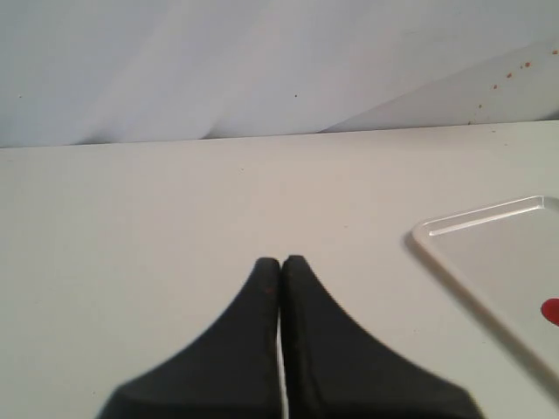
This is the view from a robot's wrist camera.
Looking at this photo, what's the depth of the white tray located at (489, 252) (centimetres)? ~42.1 centimetres
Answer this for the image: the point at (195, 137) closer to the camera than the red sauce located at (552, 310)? no
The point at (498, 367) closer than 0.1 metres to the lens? no
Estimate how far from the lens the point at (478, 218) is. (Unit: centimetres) ~47.1 centimetres
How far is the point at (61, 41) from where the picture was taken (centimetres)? ~58.7 centimetres
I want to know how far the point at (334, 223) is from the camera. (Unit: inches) ~18.6 inches
